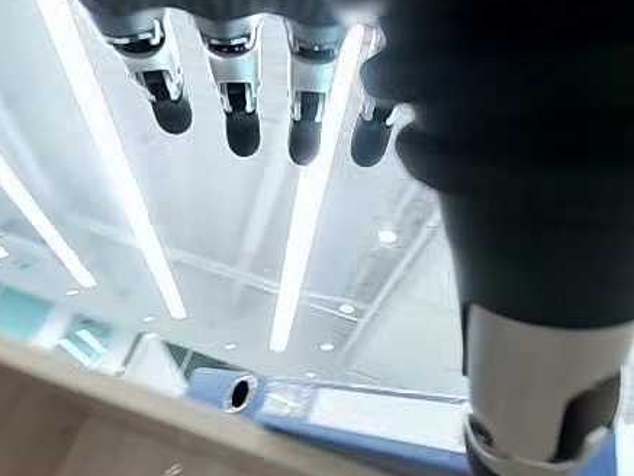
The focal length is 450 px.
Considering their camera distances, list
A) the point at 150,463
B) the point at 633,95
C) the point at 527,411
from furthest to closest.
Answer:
the point at 150,463 → the point at 527,411 → the point at 633,95

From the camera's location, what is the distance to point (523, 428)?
78 mm

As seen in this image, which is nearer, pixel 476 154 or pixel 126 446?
pixel 476 154

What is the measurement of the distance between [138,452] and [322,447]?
0.375 m

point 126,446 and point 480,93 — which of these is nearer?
point 480,93

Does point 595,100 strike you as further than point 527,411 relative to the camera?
No

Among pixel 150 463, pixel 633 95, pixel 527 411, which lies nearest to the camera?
pixel 633 95

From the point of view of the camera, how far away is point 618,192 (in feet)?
0.183

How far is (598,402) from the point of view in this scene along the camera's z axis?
0.244 ft

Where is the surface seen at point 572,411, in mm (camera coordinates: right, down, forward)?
(41, 28, 75)

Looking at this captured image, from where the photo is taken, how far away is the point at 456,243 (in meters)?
0.073

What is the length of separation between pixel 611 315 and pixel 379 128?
4.43 inches

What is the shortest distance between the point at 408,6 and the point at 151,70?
0.331 ft

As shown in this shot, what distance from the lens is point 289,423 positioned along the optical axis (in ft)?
0.916

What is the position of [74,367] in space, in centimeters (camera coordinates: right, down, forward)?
(-18.1, 9.7, 31.6)

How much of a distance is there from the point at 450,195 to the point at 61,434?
60.2 centimetres

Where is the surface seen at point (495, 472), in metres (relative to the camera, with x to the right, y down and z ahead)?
(0.033, 0.044, 0.086)

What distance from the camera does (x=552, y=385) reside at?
7.3cm

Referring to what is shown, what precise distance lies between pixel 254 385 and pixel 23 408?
28.4cm

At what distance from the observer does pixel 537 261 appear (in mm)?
64

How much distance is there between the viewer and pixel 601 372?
0.071m

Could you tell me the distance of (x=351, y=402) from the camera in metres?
0.275
